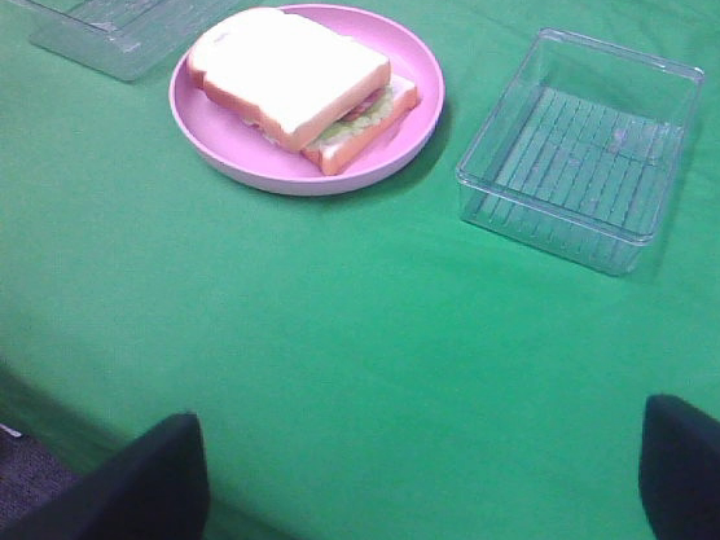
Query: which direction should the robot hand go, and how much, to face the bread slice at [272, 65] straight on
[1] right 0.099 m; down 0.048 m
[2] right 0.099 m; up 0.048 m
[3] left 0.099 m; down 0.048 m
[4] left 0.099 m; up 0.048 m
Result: [4] left 0.099 m; up 0.048 m
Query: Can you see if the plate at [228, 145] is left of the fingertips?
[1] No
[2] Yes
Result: [2] Yes
